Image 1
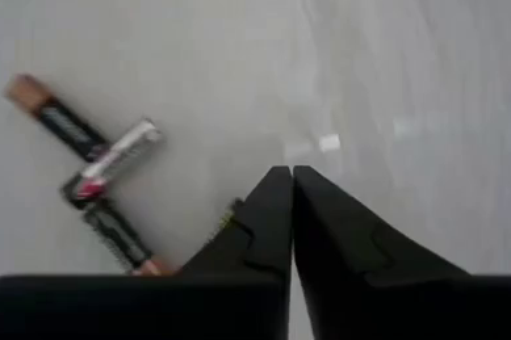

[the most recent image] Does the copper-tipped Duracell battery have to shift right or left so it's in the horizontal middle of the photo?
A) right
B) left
A

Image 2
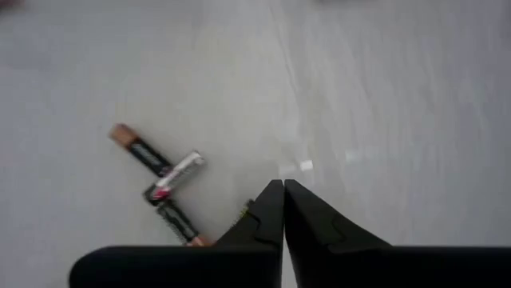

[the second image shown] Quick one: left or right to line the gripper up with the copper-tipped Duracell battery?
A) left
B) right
A

